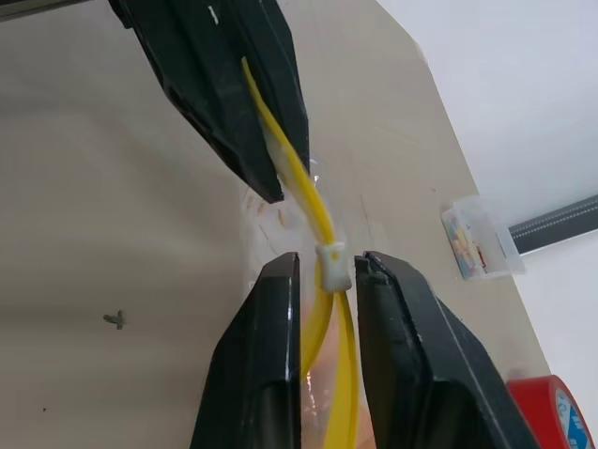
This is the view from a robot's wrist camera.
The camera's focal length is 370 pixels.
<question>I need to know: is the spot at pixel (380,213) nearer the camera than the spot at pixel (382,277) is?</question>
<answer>No</answer>
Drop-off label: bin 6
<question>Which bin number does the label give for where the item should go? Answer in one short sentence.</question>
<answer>The item should go in bin 6.</answer>
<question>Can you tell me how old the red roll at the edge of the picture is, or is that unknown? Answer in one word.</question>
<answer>Unknown</answer>
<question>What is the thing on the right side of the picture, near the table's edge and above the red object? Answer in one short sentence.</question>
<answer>It is a small clear plastic box.</answer>
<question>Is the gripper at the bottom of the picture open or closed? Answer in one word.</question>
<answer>Open</answer>
